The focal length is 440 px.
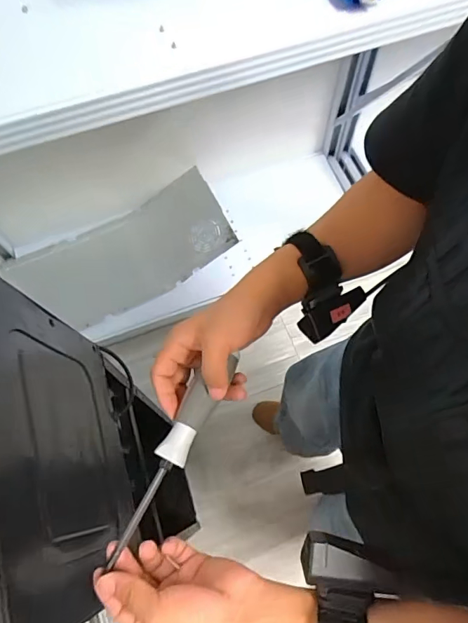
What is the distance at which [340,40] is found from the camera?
27.32 inches

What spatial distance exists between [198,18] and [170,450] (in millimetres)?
817

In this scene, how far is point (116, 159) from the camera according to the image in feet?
4.039

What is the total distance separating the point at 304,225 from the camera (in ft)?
5.687

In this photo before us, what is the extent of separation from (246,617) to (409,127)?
0.395 metres

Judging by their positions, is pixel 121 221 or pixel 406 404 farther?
pixel 121 221

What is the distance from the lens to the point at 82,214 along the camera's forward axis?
4.567 ft

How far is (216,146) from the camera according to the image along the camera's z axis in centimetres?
134.3

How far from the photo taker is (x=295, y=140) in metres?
1.443

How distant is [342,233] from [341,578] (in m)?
0.290

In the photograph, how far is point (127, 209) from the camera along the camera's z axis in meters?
1.426

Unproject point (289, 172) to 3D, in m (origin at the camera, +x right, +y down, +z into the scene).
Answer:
(0.199, -0.485, 1.550)

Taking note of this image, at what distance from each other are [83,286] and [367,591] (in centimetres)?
124.8

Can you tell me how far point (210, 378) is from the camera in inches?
14.35

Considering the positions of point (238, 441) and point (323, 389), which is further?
point (238, 441)

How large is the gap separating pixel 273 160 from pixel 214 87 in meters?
0.836

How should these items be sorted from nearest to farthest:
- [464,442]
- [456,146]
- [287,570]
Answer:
[464,442]
[456,146]
[287,570]

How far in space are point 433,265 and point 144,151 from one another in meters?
1.090

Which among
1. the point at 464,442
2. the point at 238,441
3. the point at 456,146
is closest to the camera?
the point at 464,442

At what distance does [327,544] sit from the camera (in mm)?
312

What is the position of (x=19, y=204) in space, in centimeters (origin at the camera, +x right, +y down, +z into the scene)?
(-59.7, -29.5, 126.8)

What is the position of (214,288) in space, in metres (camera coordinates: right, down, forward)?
(-0.058, -0.070, 1.392)

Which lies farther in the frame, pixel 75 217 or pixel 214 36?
pixel 75 217
